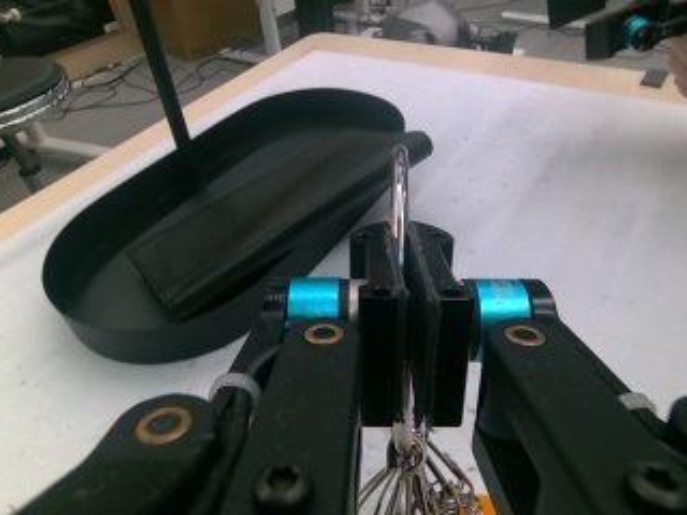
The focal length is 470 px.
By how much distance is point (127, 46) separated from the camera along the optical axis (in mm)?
2503

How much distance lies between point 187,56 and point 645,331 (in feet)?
8.616

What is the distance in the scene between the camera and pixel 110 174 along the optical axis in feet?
1.450

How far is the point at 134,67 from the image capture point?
2.434 m

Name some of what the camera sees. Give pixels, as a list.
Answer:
- large metal key ring (400, 198)

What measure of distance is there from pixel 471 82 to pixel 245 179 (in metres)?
0.264

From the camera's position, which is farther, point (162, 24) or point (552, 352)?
point (162, 24)

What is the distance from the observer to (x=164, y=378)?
0.249m

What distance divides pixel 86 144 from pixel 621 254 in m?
1.830

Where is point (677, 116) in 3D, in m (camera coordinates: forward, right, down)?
(0.396, 0.292, -0.123)

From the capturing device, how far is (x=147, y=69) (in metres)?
2.382

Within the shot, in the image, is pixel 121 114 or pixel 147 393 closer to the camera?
pixel 147 393

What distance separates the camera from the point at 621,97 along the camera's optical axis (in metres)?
0.431

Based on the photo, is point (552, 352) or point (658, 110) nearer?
point (552, 352)

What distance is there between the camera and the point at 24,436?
9.14 inches

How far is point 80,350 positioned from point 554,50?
7.918ft

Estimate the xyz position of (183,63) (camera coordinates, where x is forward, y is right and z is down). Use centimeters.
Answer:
(242.7, -82.6, -100.6)

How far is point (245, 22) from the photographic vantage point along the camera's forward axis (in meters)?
2.494
